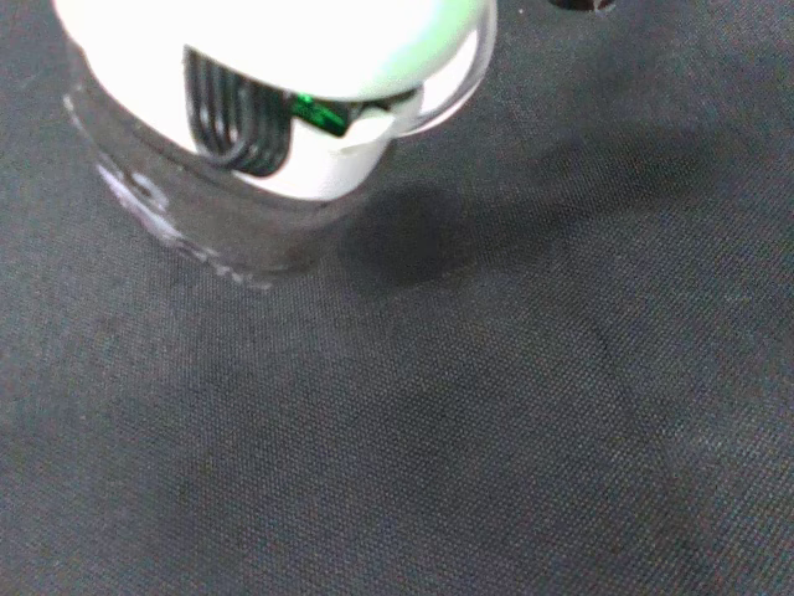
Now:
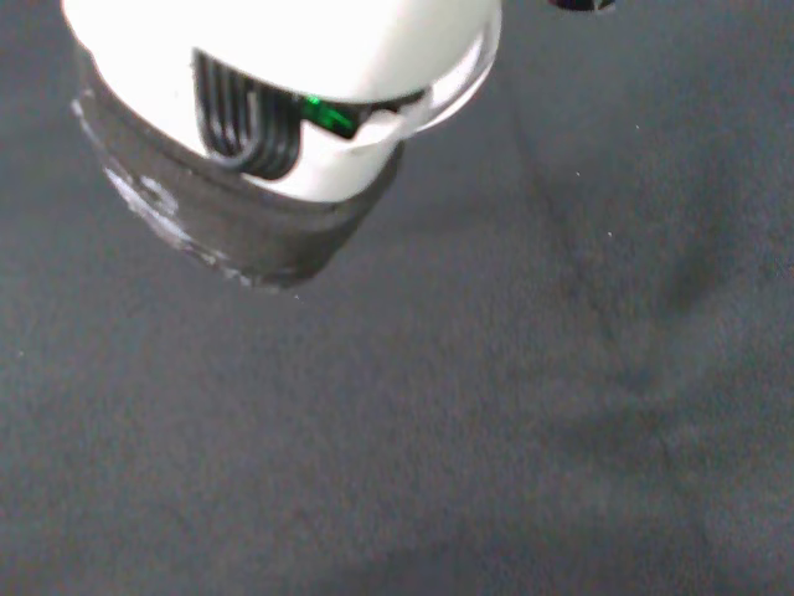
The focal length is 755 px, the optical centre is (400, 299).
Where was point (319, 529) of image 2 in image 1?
[127, 346]
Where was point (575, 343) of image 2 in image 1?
[465, 135]
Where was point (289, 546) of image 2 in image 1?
[86, 366]
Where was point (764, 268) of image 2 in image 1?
[693, 54]
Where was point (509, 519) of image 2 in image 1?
[368, 331]
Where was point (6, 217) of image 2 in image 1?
out of view
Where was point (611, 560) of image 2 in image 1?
[488, 375]
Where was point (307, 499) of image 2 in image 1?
[115, 311]
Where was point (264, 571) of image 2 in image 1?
[51, 395]
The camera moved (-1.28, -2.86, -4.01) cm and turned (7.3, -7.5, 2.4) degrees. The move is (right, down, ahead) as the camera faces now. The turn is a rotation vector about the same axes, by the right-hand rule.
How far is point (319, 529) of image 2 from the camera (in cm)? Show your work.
Match in image 1: (127, 346)
Lens distortion: small
Without the rotation = (127, 346) rotated by (-7.3, 7.5, -2.4) degrees = (235, 450)
Parallax in x = 235 − 319 = -84 px
Pixels from centre = 235 − 400 = -165 px
Depth = (focal length × move right − pixels from centre × move ahead) / parallax = (755 × (-1.28) − (-165) × (-4.01)) / (-84) = (-966.4 − 661.65) / (-84) = -1628.05 / (-84) = 19.4 cm
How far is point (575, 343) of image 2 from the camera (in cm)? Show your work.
Match in image 1: (465, 135)
Lens distortion: small
Without the rotation = (465, 135) rotated by (-7.3, 7.5, -2.4) degrees = (559, 227)
Parallax in y = 227 − 343 = -116 px
Pixels from centre = 227 − 299 = -72 px
Depth = (focal length × move down − pixels from centre × move ahead) / parallax = (755 × (-2.86) − (-72) × (-4.01)) / (-116) = (-2159.3 − 288.72) / (-116) = -2448.02 / (-116) = 21.1 cm
